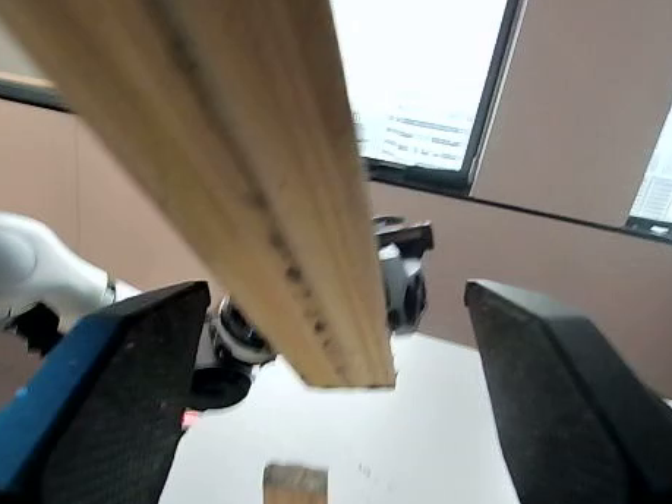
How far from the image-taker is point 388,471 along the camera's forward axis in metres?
0.56

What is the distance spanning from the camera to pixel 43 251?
13.41 inches

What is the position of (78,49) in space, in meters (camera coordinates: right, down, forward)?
(-0.037, -0.029, 0.067)

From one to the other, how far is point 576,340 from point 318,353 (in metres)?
0.09

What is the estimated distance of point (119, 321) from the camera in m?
0.07

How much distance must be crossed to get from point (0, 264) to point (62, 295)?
50 millimetres

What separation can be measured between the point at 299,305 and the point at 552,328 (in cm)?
6.4

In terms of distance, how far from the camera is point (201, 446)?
0.56m

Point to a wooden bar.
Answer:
(230, 112)

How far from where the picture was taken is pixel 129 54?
0.07 meters

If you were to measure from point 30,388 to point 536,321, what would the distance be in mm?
77

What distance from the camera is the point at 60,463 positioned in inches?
2.20

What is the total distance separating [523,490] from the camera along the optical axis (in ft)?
0.25

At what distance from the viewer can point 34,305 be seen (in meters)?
0.35

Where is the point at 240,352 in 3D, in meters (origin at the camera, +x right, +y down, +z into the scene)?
(-0.081, 0.086, 0.380)
